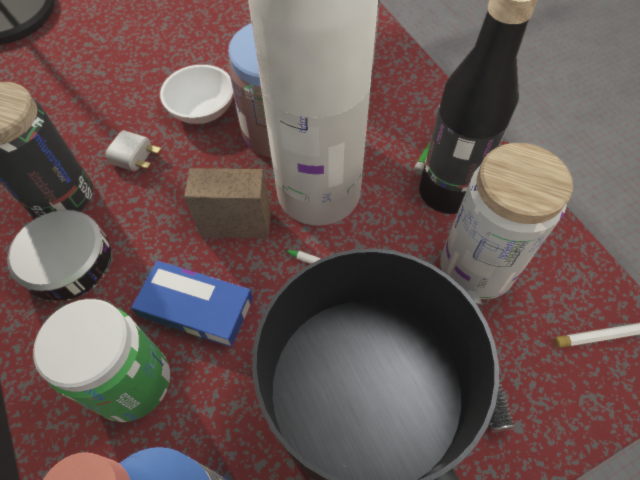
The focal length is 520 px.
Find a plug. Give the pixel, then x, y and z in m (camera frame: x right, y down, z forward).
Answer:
(130,151), at (-0.200, -0.094, 0.545)

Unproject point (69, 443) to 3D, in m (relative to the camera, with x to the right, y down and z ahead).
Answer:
(-0.205, 0.167, 0.422)

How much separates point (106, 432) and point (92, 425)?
0.01 meters

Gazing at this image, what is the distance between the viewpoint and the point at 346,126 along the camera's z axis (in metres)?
0.41

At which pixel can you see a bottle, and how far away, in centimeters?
(475,106), 40.3 centimeters

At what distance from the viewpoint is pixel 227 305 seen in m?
0.46

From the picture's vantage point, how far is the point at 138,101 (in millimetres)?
613

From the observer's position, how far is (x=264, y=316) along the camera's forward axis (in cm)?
37.3

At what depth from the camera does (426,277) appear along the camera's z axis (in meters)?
0.41

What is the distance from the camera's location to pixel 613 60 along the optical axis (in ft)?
5.94

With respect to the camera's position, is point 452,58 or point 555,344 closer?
point 555,344

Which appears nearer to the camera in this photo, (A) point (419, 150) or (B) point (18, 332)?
(B) point (18, 332)

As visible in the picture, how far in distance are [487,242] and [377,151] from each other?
211mm

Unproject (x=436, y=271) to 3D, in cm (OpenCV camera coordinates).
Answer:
(8.8, 2.4, 38.9)

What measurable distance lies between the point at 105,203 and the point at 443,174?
0.35 meters

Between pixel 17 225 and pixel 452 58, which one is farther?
pixel 452 58

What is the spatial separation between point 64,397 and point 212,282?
6.17 inches

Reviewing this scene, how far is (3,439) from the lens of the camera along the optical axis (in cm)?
105.6

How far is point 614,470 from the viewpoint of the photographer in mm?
1155
